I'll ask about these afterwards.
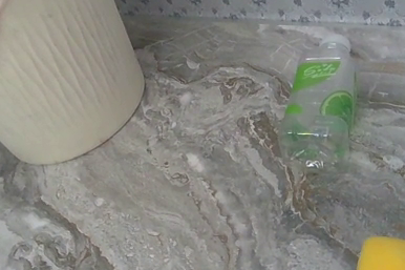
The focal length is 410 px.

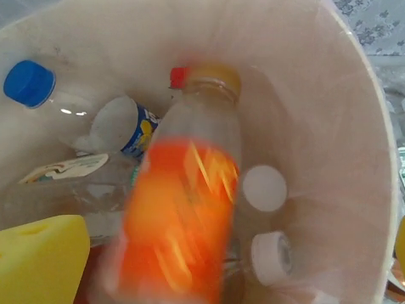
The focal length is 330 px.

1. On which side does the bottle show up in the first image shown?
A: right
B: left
A: right
